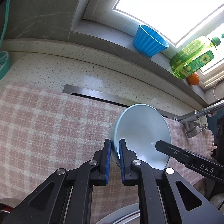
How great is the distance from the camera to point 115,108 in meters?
0.222

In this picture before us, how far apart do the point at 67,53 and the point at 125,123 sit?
23.8 centimetres

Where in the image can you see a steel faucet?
(220, 105)

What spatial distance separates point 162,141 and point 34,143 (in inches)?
7.95

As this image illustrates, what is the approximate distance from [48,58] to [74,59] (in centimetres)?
7.5

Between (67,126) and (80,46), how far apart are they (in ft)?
0.648

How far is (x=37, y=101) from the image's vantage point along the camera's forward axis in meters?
0.157

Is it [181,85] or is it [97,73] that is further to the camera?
[181,85]

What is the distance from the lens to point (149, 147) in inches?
6.05

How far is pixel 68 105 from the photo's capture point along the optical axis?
18.0 centimetres

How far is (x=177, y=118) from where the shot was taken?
1.048 feet

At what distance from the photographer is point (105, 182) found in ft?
0.207

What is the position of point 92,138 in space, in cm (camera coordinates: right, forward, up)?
(-3.4, 17.8, -4.5)

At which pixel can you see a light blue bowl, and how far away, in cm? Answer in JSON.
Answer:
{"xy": [143, 127], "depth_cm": 15.4}

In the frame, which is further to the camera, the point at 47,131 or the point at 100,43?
the point at 100,43

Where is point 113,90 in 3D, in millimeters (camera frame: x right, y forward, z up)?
(5, 270, 57)

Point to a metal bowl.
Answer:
[1, 207]

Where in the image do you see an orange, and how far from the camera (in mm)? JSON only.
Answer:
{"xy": [193, 79], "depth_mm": 324}

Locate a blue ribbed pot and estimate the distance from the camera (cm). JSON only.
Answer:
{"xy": [149, 41], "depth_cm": 21.1}

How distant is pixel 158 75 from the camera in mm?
308

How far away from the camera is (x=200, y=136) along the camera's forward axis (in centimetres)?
36.2

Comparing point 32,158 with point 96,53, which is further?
point 96,53

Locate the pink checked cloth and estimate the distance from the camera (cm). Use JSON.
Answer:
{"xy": [48, 121], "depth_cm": 15.6}
